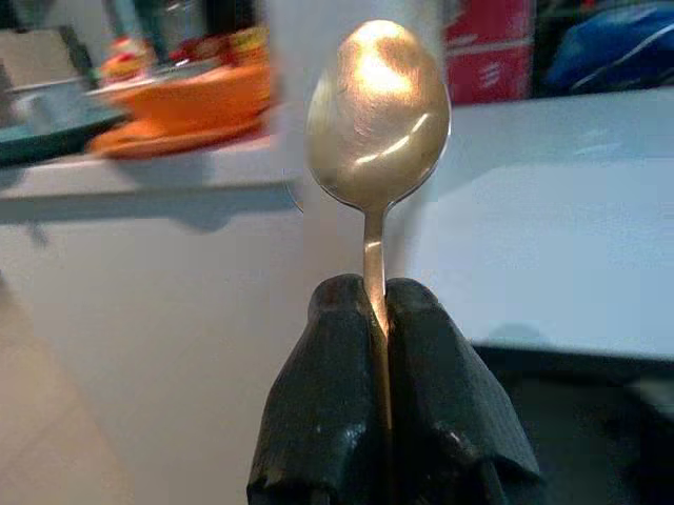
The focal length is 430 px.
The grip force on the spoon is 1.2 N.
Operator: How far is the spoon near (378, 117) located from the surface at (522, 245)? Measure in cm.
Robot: 24.0
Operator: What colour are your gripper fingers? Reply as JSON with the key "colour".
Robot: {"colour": "black"}
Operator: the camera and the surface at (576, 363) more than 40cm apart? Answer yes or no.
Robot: no
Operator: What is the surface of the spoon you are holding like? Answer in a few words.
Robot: Smooth and shiny, with bright highlights
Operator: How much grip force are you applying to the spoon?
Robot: I am gripping the spoon with a force of 1.2 N.
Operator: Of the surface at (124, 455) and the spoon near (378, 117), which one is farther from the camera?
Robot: surface at (124, 455)
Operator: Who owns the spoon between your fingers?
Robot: I can't tell from the photo who owns the spoon.
